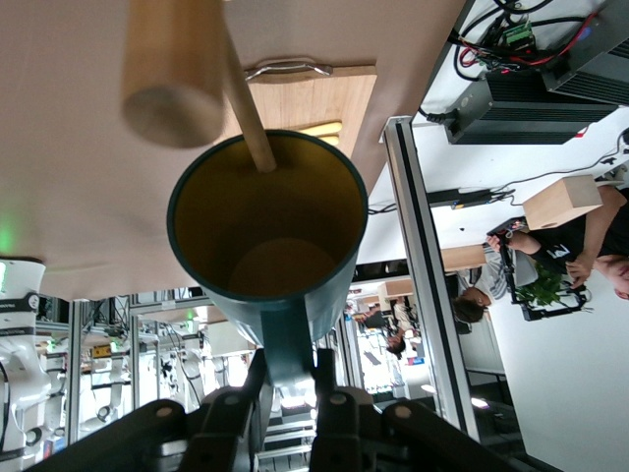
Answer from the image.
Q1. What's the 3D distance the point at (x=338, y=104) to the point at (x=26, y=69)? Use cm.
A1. About 38.3 centimetres

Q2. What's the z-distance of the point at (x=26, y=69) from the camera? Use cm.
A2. About 43.1 centimetres

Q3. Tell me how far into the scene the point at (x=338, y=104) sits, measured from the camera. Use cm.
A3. About 55.5 centimetres

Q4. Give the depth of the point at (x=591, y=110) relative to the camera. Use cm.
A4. About 60.5 centimetres

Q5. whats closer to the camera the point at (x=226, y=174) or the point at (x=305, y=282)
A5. The point at (x=226, y=174)

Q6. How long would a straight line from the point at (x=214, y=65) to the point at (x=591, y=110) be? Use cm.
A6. About 69.4 centimetres

